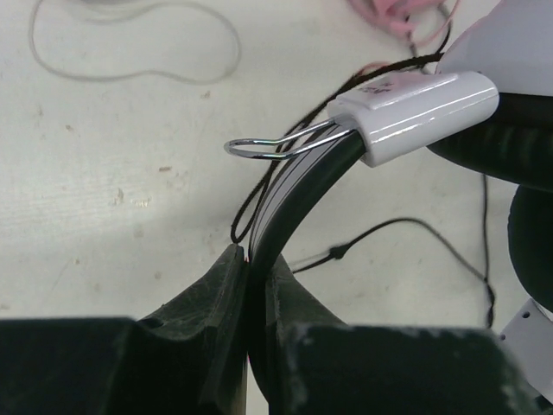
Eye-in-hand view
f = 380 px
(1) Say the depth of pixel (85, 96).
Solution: 14.3 in
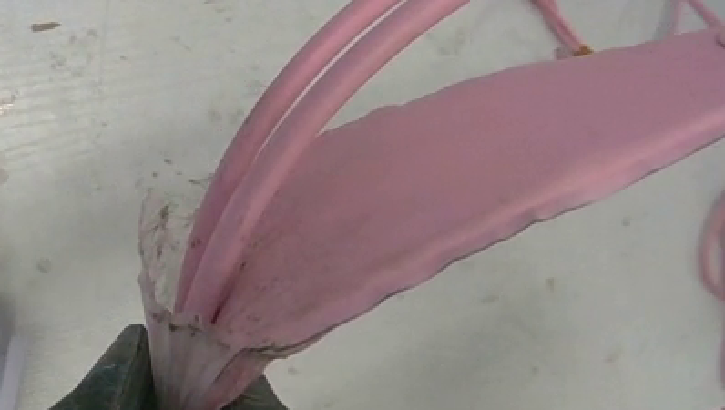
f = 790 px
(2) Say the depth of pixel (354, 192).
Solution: 4.9 in
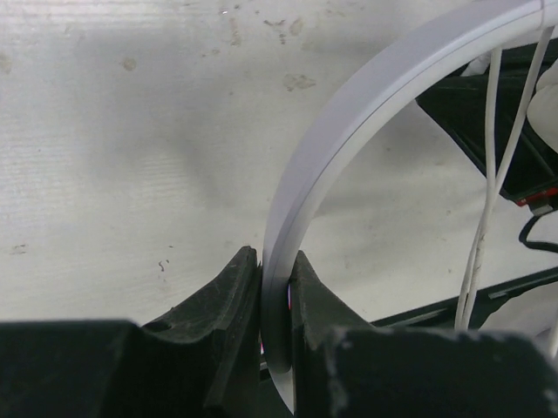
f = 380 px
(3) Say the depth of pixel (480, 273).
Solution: 15.8 in
